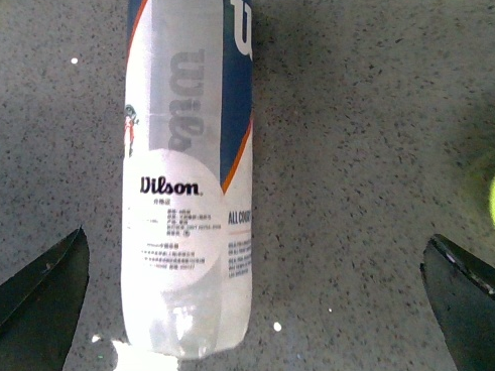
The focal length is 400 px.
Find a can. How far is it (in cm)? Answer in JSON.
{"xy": [189, 80], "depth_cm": 20.4}
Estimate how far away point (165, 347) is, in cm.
19.8
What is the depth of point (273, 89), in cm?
26.1
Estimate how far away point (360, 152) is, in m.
0.240
